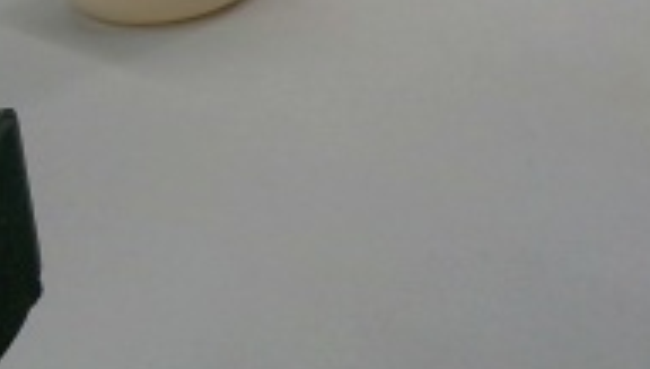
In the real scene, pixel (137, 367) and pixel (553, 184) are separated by 13.3 centimetres, point to point.
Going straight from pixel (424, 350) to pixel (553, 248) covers 5.2 centimetres.
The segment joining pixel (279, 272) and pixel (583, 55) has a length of 16.5 centimetres.
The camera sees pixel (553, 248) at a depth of 20.5 centimetres.
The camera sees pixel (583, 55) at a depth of 29.4 centimetres.
